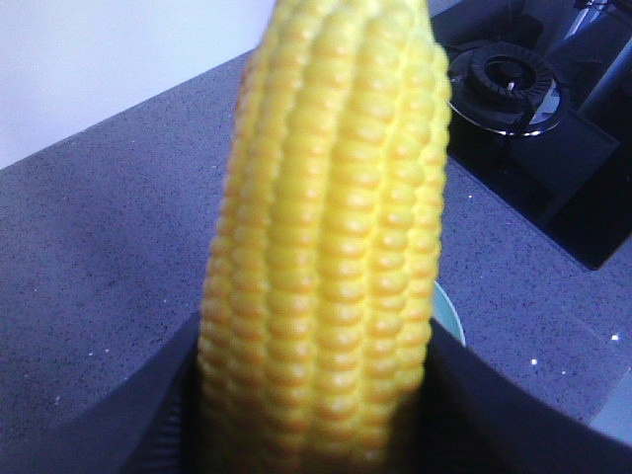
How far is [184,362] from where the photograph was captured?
0.295ft

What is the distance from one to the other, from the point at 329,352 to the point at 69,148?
581 mm

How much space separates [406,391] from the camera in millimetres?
90

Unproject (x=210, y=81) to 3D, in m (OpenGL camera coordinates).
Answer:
(-0.127, 0.179, -0.659)

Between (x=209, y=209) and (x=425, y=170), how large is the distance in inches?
18.72

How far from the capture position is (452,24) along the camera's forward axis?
755 millimetres

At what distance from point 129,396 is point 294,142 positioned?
0.160 ft

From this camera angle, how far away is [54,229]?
1.708 ft

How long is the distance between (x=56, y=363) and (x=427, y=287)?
17.70 inches

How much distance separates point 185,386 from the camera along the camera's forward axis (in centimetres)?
8.7

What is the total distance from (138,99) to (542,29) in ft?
2.019

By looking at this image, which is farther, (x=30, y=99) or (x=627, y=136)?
(x=627, y=136)

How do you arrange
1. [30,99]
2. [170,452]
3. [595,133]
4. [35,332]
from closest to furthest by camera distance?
[170,452] → [35,332] → [30,99] → [595,133]

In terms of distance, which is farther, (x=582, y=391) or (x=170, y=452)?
(x=582, y=391)

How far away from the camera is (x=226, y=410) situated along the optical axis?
0.088 m

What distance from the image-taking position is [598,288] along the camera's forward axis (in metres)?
0.522

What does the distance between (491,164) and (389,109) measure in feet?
1.858

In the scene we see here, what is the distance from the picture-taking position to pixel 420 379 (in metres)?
0.093

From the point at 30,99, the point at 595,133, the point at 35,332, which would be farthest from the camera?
the point at 595,133

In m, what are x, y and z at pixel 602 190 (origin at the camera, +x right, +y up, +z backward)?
(0.362, 0.028, -0.594)

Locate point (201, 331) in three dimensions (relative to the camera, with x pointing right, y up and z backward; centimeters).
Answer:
(-2.0, -2.3, -9.4)

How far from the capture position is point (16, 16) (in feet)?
1.497

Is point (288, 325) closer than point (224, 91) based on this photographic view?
Yes
